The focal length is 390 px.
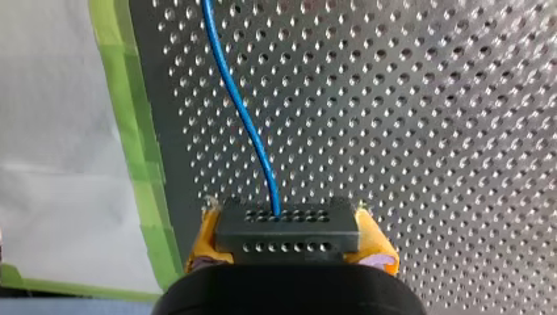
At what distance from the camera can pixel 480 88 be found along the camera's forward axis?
33.0 cm

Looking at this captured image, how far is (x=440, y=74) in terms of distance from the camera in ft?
1.082

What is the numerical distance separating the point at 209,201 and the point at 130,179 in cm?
9.7

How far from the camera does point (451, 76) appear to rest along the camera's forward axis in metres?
0.334

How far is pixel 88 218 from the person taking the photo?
0.517m

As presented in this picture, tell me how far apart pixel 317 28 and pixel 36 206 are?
0.445m

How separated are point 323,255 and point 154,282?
503 millimetres

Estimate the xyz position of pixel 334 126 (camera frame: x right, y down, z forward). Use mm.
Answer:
(51, -40, 374)

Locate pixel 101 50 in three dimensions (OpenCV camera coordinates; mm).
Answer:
(-170, -113, 379)

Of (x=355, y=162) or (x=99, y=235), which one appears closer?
(x=355, y=162)

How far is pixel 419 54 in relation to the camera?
325mm

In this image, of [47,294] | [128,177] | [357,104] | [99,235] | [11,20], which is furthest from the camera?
[47,294]

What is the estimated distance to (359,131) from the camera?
0.372 m

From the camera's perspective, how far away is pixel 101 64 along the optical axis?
0.390 m

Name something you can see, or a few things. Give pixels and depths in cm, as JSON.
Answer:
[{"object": "connector", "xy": [287, 223], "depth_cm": 11.7}]

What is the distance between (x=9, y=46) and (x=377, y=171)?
395 millimetres

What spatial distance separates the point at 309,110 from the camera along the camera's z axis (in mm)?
370

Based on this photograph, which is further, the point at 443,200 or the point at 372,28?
the point at 443,200
